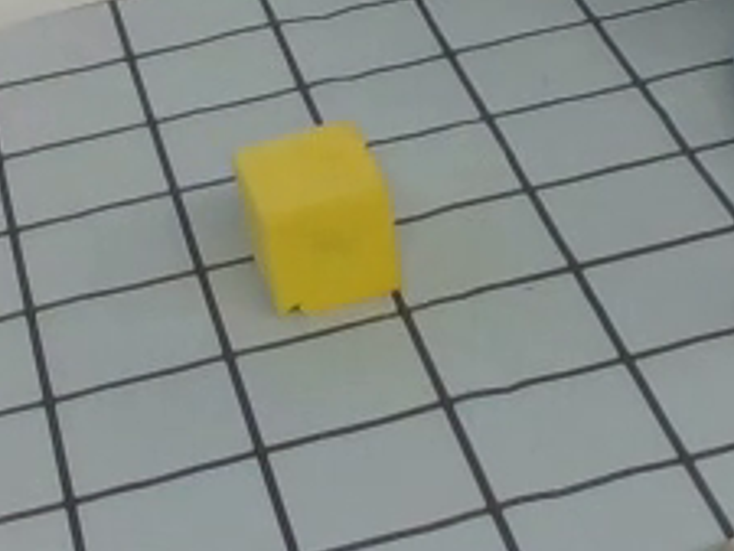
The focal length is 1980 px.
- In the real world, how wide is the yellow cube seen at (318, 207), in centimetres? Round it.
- My estimate is 4 centimetres.
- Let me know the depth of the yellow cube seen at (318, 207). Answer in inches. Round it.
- It's about 20 inches away.
